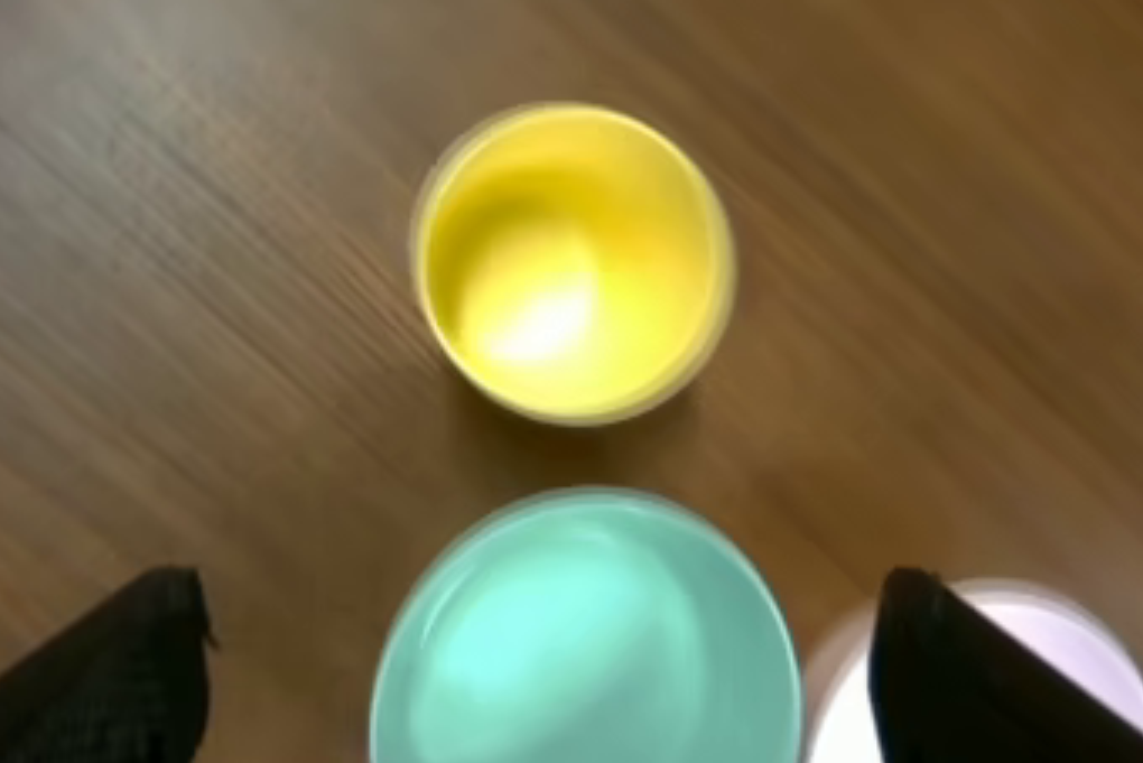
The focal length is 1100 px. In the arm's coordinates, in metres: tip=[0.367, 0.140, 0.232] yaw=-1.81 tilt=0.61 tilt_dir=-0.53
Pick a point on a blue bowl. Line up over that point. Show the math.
Blue bowl: pixel (586, 690)
Going straight down, the gripper lands at: (383, 439)
Error right in the image ≈ 0.064 m
Error up in the image ≈ -0.077 m
Image right, in the arm's axes = (cos(yaw), sin(yaw)) = (cos(-1.81), sin(-1.81)) = (-0.237, -0.972)
Image up, in the arm's axes = (-sin(yaw), cos(yaw)) = (0.972, -0.237)
Move = error right × image right + error up × image up = 0.064 × (-0.237, -0.972) + (-0.077) × (0.972, -0.237) = (-0.090, -0.044) m
New position = tip + move = (0.367, 0.140) + (-0.090, -0.044) = (0.277, 0.096) m
Distance to move = √((-0.090)² + (-0.044)²) = 0.100 m
Already lined up (within 0.02 m)? 0.100 ≥ 0.02, so no
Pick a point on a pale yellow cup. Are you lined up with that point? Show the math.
Pale yellow cup: pixel (569, 233)
Going straight down, the gripper lands at: (383, 439)
Error right in the image ≈ 0.055 m
Error up in the image ≈ 0.064 m
Image right, in the arm's axes = (cos(yaw), sin(yaw)) = (cos(-1.81), sin(-1.81)) = (-0.237, -0.972)
Image up, in the arm's axes = (-sin(yaw), cos(yaw)) = (0.972, -0.237)
Move = error right × image right + error up × image up = 0.055 × (-0.237, -0.972) + 0.064 × (0.972, -0.237) = (0.049, -0.069) m
New position = tip + move = (0.367, 0.140) + (0.049, -0.069) = (0.416, 0.071) m
Distance to move = √(0.049² + (-0.069)²) = 0.085 m
Lined up (within 0.02 m)? 0.085 ≥ 0.02, so no
